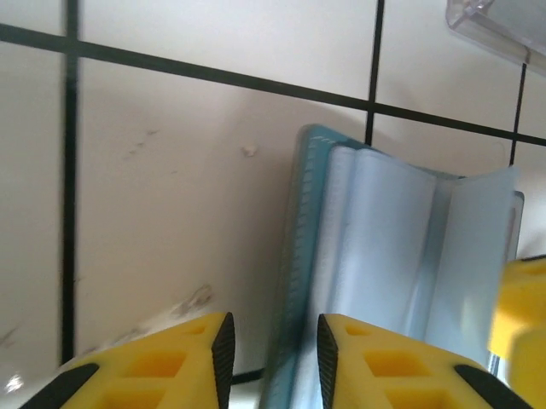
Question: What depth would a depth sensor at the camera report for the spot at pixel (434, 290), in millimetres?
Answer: 134 mm

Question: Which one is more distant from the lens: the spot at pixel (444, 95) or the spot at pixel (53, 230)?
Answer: The spot at pixel (444, 95)

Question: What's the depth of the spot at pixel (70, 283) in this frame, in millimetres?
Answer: 90 mm

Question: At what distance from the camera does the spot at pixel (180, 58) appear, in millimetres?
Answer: 96 mm

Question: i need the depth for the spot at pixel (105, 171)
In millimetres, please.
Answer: 90 mm

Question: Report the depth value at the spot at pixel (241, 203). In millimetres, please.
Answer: 109 mm

